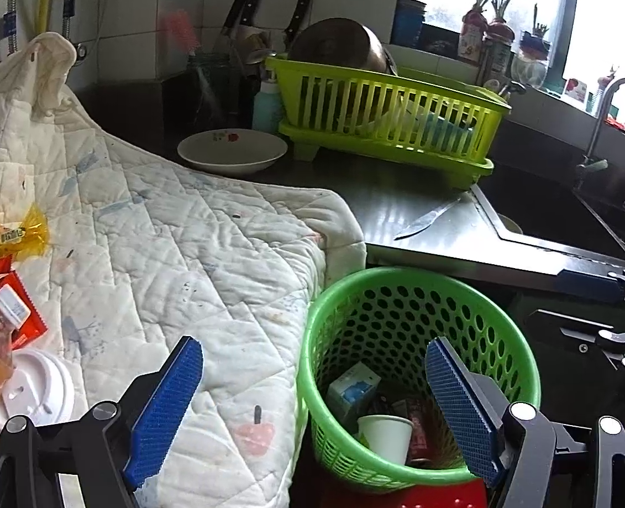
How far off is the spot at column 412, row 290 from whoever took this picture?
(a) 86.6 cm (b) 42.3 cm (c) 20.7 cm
(b) 42.3 cm
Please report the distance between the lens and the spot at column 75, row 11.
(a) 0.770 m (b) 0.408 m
(b) 0.408 m
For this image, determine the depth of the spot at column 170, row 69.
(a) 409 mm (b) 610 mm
(b) 610 mm
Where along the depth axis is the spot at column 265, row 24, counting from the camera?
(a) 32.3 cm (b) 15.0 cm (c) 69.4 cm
(c) 69.4 cm
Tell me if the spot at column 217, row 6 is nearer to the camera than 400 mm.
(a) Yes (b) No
(b) No
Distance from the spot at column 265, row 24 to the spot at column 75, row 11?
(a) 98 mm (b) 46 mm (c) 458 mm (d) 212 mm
(c) 458 mm
